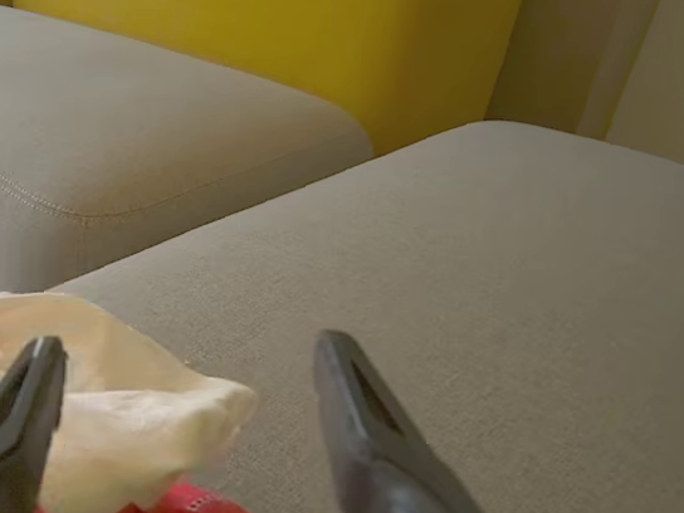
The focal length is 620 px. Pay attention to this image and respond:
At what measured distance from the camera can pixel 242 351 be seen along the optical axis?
0.372m

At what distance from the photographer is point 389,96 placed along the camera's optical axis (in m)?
0.906

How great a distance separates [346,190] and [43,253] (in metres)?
0.303

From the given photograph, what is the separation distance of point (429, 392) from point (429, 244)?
0.613ft

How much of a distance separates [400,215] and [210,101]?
0.338 metres

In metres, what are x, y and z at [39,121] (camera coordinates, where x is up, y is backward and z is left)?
(0.159, -0.675, 0.349)

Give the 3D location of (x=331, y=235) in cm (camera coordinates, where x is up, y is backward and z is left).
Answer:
(1.6, -53.0, 1.0)

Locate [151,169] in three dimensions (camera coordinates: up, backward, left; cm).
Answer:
(9.1, -62.7, 19.5)

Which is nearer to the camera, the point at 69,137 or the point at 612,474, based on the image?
the point at 612,474

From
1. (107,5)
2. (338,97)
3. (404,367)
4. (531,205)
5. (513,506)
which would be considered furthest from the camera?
(107,5)

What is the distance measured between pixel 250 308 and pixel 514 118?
0.802 meters

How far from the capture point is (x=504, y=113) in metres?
1.109

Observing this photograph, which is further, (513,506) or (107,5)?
(107,5)

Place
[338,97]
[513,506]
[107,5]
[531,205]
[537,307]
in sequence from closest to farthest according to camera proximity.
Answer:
[513,506] < [537,307] < [531,205] < [338,97] < [107,5]

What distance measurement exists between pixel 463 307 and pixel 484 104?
2.175 feet

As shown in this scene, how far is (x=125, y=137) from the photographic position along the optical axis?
2.173ft

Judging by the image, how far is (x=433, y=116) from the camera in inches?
38.17

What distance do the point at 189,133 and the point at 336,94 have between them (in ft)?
0.989

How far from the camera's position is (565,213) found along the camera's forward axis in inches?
24.55

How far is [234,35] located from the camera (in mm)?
1016

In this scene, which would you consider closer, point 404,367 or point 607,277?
point 404,367

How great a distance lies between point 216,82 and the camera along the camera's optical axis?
849mm

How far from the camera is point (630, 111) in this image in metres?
1.177
